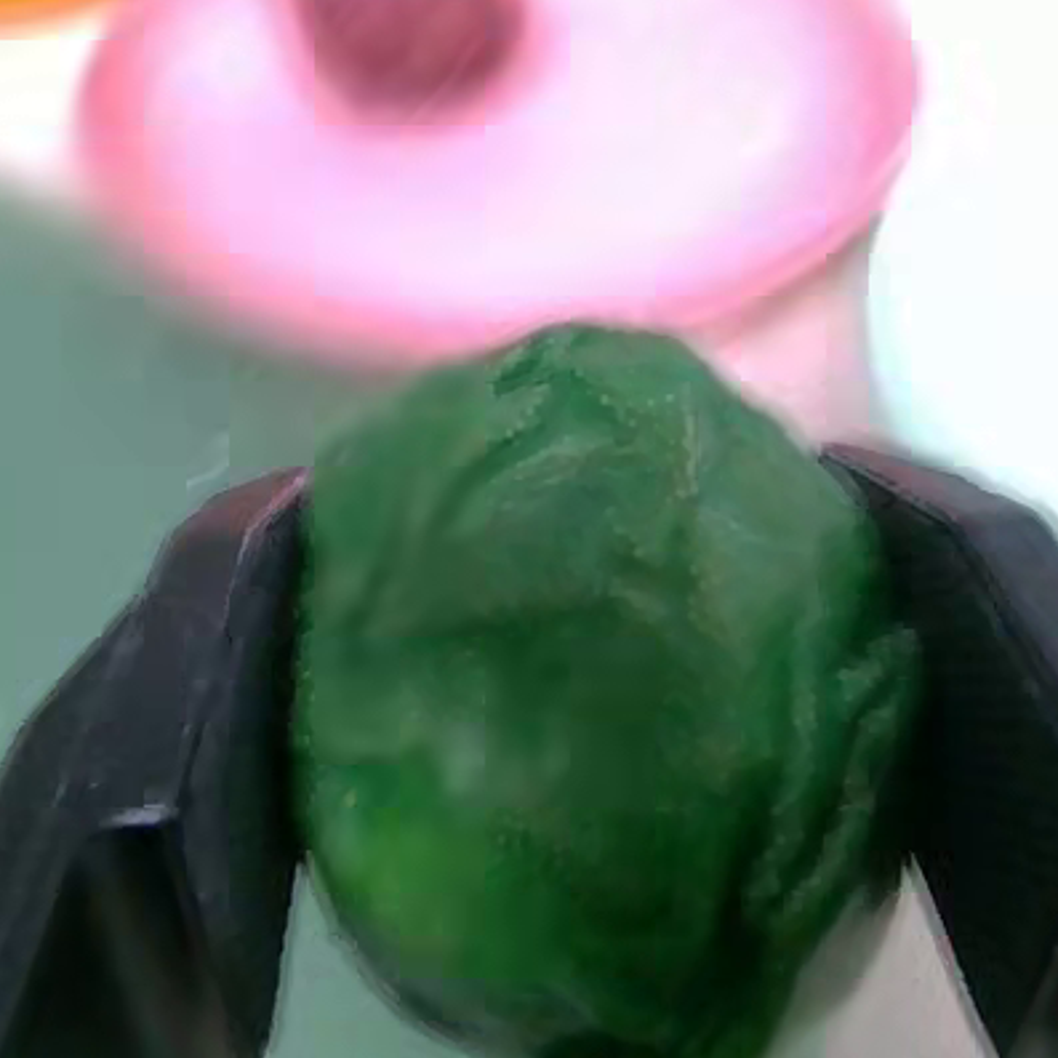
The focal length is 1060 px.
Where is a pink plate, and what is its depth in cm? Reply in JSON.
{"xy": [694, 129], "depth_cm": 24.1}
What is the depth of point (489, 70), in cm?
26.3
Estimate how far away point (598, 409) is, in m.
0.07
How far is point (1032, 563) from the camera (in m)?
0.07
